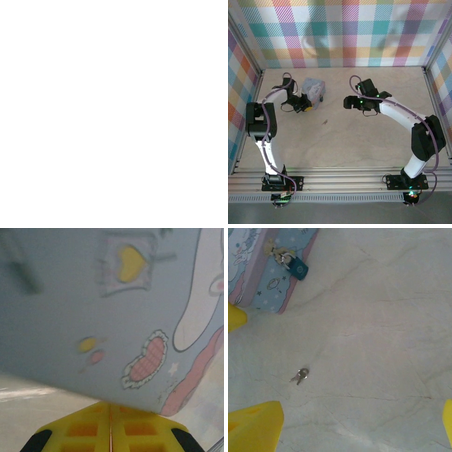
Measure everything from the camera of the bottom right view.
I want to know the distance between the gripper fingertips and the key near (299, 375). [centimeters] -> 20.0 cm
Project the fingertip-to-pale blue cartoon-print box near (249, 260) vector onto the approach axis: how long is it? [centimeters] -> 18.1 cm
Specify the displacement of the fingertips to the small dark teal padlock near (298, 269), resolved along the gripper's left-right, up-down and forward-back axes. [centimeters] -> Left by 9.3 cm; up by 4.8 cm; forward by 22.3 cm
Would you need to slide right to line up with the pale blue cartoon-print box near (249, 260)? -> No
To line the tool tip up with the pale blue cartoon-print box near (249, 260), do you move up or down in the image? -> Up
